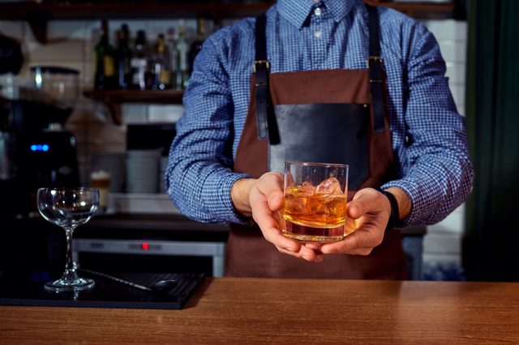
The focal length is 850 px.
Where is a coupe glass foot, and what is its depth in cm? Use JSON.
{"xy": [70, 285], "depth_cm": 144.1}
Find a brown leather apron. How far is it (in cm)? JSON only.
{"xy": [323, 138], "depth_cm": 167.4}
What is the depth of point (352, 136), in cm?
167.5
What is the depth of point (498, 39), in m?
2.507
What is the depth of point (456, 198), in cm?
159.3
